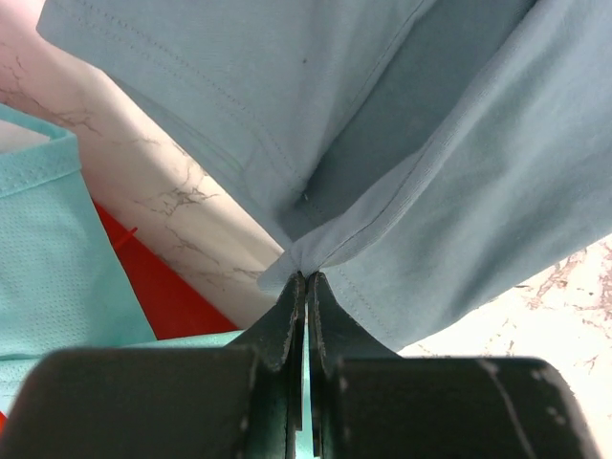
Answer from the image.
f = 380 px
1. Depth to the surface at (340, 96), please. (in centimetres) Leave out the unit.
15.5
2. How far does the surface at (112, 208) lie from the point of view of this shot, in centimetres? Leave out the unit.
21.6
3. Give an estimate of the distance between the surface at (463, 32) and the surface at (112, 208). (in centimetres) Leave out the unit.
19.9
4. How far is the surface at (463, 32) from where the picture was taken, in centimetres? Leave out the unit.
14.1
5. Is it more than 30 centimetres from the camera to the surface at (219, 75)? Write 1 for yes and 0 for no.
0
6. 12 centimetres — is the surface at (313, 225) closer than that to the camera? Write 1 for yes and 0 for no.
0
